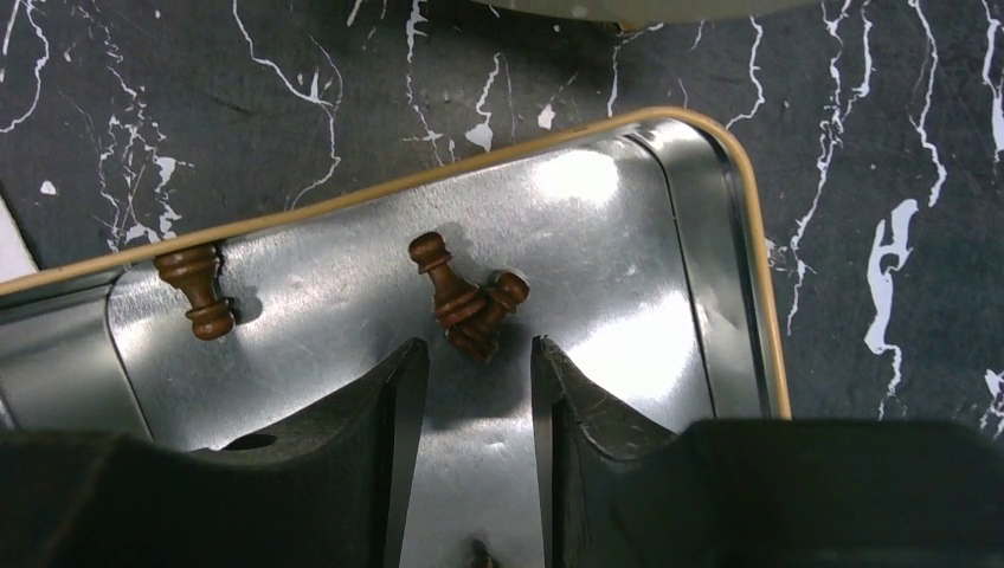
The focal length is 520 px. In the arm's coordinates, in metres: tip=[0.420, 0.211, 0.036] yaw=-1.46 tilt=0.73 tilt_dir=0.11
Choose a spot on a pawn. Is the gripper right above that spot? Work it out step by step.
Pawn: pixel (458, 301)
Going straight down, the gripper lands at: (476, 346)
Error right in the image ≈ -0.004 m
Error up in the image ≈ 0.015 m
Image right, in the arm's axes = (cos(yaw), sin(yaw)) = (cos(-1.46), sin(-1.46)) = (0.111, -0.994)
Image up, in the arm's axes = (-sin(yaw), cos(yaw)) = (0.994, 0.111)
Move = error right × image right + error up × image up = -0.004 × (0.111, -0.994) + 0.015 × (0.994, 0.111) = (0.014, 0.006) m
Target = tip + move = (0.420, 0.211) + (0.014, 0.006) = (0.434, 0.217) m
Distance to move = √(0.014² + 0.006²) = 0.015 m
Lined up (within 0.02 m)? 0.015 < 0.02, so yes
